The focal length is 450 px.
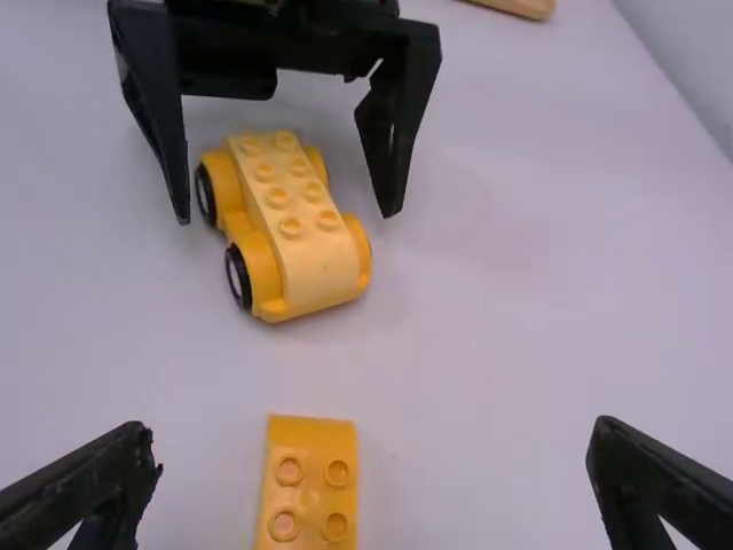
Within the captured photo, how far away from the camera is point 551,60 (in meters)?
0.429

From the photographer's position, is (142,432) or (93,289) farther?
(93,289)

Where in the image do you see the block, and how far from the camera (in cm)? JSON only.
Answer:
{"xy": [306, 481], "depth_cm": 14.7}

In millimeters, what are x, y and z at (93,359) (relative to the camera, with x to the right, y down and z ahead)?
(-105, 30, 171)

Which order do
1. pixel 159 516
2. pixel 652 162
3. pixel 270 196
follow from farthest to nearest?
pixel 652 162 → pixel 270 196 → pixel 159 516

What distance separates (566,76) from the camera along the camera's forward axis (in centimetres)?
41.9

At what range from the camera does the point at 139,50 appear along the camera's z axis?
0.158 metres

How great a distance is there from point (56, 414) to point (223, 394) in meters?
0.057

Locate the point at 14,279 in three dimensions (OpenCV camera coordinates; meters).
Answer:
(-0.143, -0.001, 0.179)

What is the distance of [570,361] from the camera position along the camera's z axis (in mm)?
233

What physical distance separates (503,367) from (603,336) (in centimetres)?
7.2

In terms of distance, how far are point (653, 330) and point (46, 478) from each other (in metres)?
0.292

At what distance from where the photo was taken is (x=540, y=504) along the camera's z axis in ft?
0.612

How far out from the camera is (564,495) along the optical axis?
0.192 metres

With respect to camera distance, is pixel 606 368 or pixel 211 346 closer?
pixel 211 346

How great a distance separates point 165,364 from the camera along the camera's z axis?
177mm

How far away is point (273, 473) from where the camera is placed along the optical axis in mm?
146

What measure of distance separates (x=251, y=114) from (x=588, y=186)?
0.788 feet
